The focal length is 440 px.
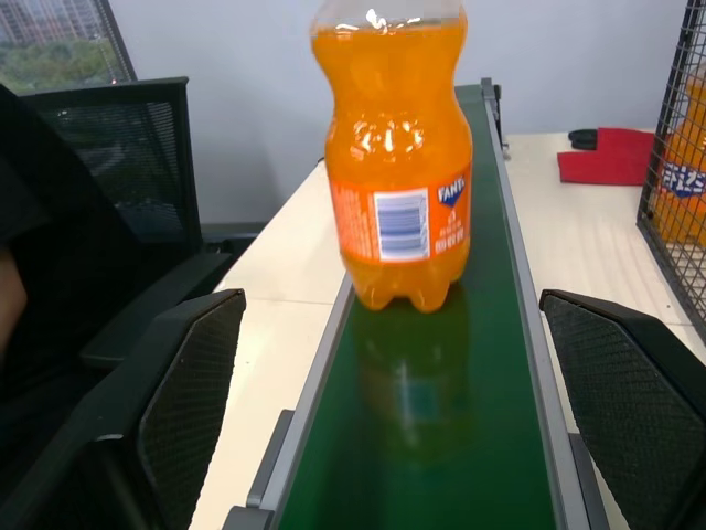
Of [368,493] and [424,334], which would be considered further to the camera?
[424,334]

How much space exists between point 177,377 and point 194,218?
79.9 centimetres

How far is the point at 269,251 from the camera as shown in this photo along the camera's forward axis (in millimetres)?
472

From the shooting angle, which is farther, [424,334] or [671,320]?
[671,320]

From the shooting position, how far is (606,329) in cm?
7.7

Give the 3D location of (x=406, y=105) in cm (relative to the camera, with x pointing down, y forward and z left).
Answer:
(-6.1, 16.4, -2.0)

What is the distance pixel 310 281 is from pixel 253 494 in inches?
10.61

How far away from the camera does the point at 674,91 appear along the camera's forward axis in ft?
1.023

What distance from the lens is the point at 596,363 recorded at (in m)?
0.080

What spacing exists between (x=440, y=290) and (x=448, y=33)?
101 millimetres

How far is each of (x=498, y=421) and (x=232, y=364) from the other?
0.098 m

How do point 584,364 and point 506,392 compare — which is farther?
point 506,392

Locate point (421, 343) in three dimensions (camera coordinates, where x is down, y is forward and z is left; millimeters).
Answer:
(32, 180, -29)

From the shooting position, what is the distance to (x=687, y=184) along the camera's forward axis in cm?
32.6

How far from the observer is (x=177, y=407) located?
0.210 ft

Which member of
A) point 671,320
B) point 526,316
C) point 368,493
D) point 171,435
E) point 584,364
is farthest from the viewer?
point 671,320

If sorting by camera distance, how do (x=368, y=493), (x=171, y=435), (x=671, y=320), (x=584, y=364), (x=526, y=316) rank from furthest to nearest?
(x=671, y=320) > (x=526, y=316) > (x=368, y=493) > (x=584, y=364) > (x=171, y=435)

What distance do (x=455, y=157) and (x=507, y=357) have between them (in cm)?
8.1

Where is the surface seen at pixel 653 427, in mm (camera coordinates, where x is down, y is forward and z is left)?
(24, 64, -45)

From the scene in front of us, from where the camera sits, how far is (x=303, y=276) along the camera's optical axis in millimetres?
406

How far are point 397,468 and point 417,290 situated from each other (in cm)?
7.6

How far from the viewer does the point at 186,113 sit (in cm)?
71.2

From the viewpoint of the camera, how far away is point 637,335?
7.0 centimetres
